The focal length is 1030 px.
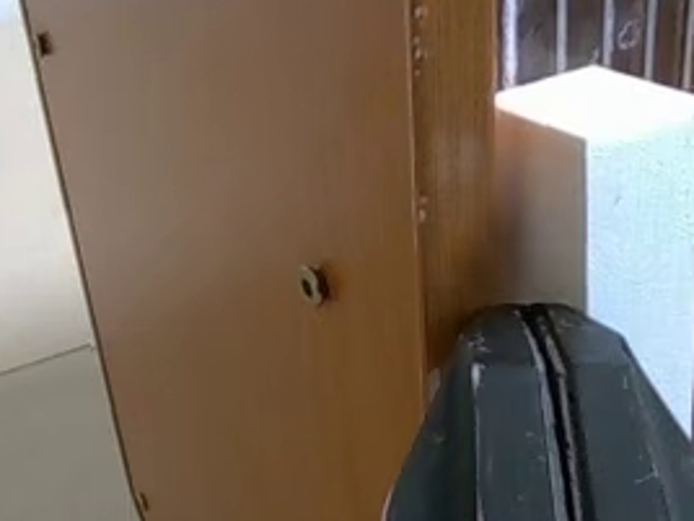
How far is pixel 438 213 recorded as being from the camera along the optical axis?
0.103 meters

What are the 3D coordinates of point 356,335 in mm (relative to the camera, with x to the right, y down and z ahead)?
(1, 9, 118)

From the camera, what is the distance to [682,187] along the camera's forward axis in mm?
103

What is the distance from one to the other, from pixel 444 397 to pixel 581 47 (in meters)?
0.048

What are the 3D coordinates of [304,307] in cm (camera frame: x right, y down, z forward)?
(-0.5, 0.6, 13.0)

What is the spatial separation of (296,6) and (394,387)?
0.042 metres

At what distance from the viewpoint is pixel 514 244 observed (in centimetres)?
10.5

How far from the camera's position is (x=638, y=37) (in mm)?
114

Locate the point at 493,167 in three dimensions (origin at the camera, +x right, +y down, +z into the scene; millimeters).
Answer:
(15, -10, 105)

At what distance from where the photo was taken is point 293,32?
11.0 cm

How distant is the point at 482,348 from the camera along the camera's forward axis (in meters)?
0.090

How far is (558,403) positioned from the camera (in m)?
0.081

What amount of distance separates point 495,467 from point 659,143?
4.3 centimetres

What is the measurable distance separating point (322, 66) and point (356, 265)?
0.072 ft

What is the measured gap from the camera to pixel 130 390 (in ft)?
0.764

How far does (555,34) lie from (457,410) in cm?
4.8

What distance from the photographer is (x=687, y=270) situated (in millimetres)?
109
